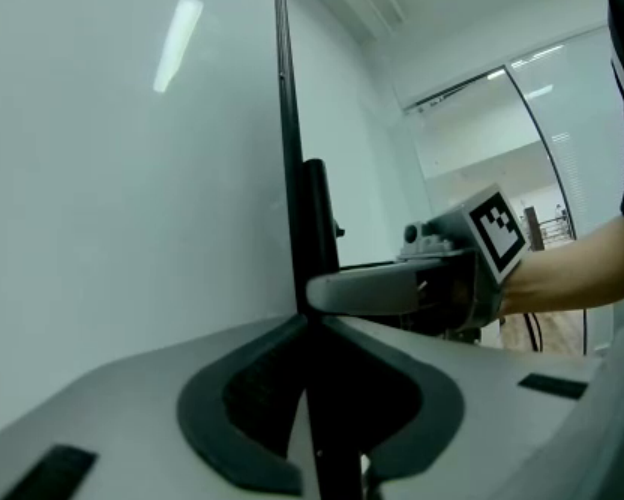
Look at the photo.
What's the z-distance of the point at (485, 176) from the camera?
1.60 metres.
What's the distance from my viewpoint to the point at (378, 135)?
1.49 metres.
Check if the point at (423, 230) is closer to camera than the point at (383, 221). Yes or no?
Yes.
how about the point at (411, 62), is it farther than 3 metres from the camera
Yes or no?
No.
